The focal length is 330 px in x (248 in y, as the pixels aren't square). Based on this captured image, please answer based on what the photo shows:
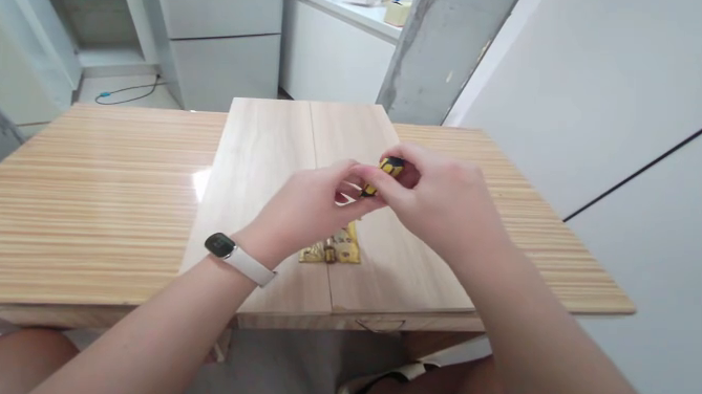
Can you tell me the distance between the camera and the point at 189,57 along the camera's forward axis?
1337 mm

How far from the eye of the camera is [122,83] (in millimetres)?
1785

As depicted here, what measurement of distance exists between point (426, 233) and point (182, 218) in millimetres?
331

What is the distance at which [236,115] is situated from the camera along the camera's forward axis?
0.598 m

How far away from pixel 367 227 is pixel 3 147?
0.679 m

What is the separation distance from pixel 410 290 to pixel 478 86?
60.7 centimetres

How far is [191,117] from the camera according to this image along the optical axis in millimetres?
575

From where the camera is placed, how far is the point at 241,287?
0.906ft

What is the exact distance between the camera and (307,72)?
1.692 metres

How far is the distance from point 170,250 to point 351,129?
0.414 meters

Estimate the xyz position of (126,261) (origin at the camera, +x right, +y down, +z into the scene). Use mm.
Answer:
(-268, 101, 381)

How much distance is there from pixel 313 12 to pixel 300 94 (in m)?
0.593

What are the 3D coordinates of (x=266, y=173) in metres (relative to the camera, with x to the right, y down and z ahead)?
(-0.132, -0.048, 0.498)

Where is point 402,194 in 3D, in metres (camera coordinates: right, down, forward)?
(0.042, -0.004, 0.283)

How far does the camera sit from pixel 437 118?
2.756ft

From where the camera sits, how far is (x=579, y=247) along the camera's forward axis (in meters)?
0.525

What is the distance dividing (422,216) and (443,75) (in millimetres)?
649

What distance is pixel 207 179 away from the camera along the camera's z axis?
470 millimetres
